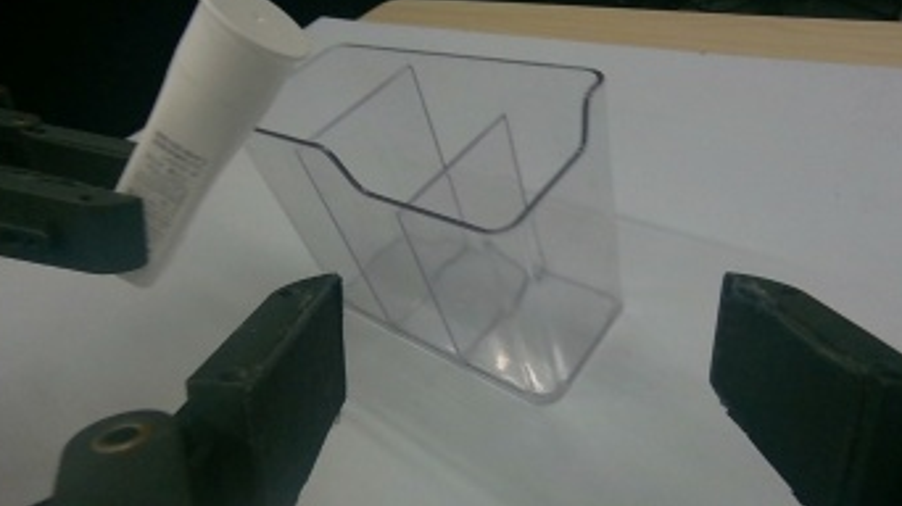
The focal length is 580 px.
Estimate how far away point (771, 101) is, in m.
0.306
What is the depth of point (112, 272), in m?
0.152
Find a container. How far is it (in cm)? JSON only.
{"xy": [552, 225], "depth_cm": 16.6}
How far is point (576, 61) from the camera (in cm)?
39.1
